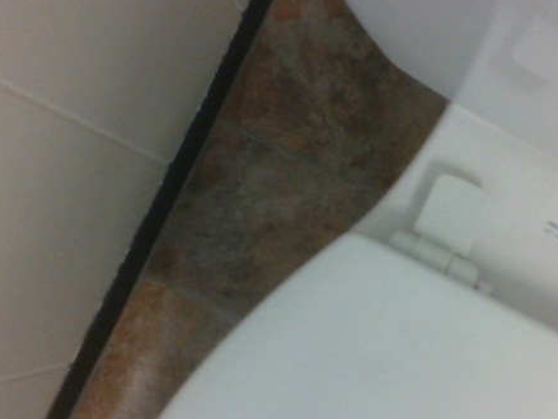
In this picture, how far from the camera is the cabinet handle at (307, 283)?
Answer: not in the image
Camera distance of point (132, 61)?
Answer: approx. 67.9cm
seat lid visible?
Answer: yep
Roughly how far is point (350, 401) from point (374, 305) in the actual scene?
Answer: approx. 5.6cm
